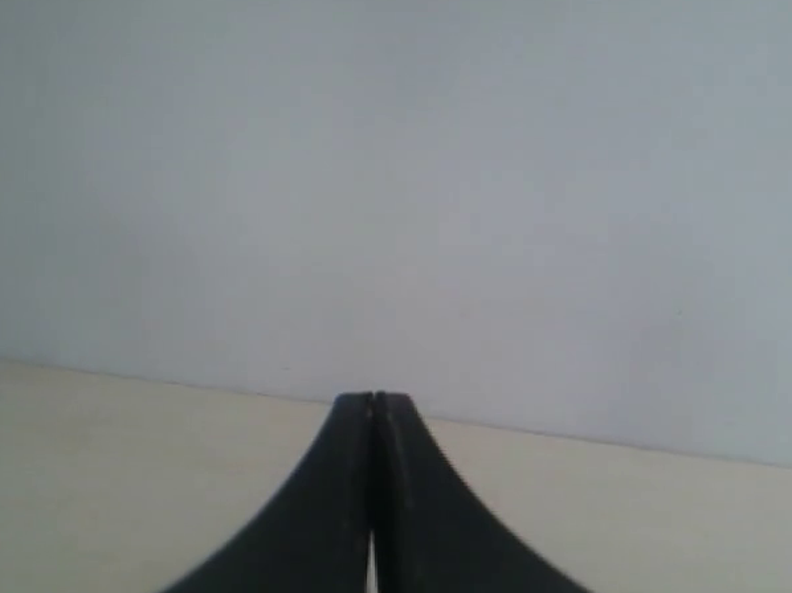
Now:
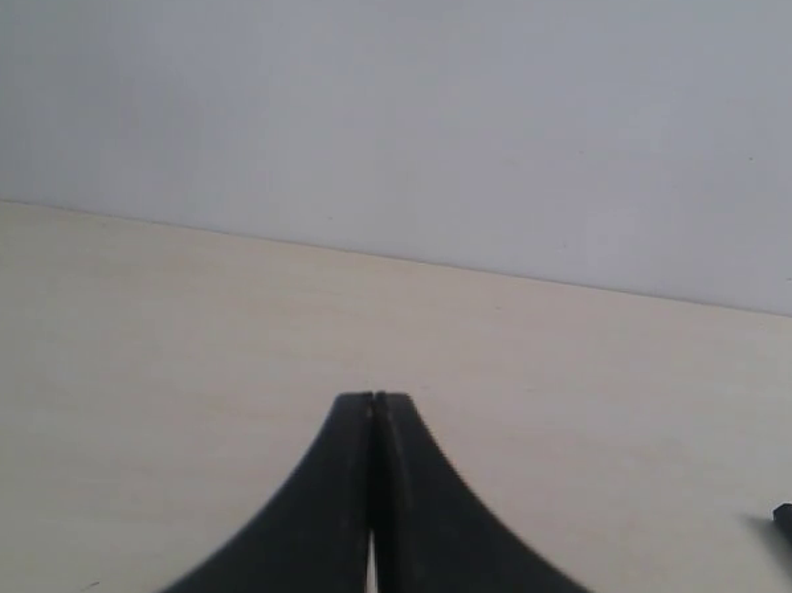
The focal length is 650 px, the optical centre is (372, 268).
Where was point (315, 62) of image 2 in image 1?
[278, 225]
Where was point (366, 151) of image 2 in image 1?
[325, 305]
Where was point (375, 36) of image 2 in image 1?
[333, 203]
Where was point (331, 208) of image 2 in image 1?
[291, 359]
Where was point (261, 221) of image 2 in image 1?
[221, 372]
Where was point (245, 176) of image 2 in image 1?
[207, 329]
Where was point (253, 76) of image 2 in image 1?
[219, 236]
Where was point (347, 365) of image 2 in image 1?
hidden
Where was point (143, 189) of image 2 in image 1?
[104, 343]
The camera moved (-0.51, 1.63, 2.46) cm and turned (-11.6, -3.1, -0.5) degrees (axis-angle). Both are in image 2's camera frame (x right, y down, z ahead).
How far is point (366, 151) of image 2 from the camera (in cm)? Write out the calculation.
Match in image 1: (325, 305)
Lens distortion: small
Corrected for the turn = (325, 305) rotated by (11.6, 3.1, 0.5) degrees = (360, 172)
Shift in y = 172 - 151 = 21 px
Pixels from centre = 172 - 268 = -96 px
Depth = (focal length × move down - pixels from centre × move ahead) / shift = (650 × 1.63 - (-96) × 2.46) / 21 = (1059.5 - (-236.16)) / 21 = 1295.66 / 21 = 61.7 cm
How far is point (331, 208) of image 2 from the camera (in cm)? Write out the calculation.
Match in image 1: (291, 359)
Lens distortion: small
Corrected for the turn = (291, 359) rotated by (11.6, 3.1, 0.5) degrees = (327, 226)
Shift in y = 226 - 208 = 18 px
Pixels from centre = 226 - 268 = -42 px
Depth = (focal length × move down - pixels from centre × move ahead) / shift = (650 × 1.63 - (-42) × 2.46) / 18 = (1059.5 - (-103.32)) / 18 = 1162.82 / 18 = 64.6 cm
